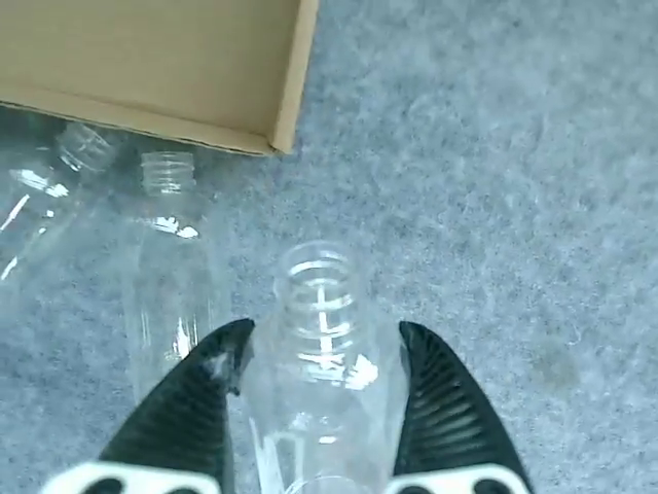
Depth of the surface at <592, 64> from the viewer?
[A] 20 millimetres
[B] 191 millimetres
[C] 90 millimetres
[D] 43 millimetres
[B] 191 millimetres
Order the cardboard box at <153, 61> and the surface at <539, 355> by distance to the camera: which is closest?
[A] the surface at <539, 355>
[B] the cardboard box at <153, 61>
[B] the cardboard box at <153, 61>
Are the camera and the surface at <259, 79> separated by more than 300 millimetres?
[A] No
[B] Yes
[A] No
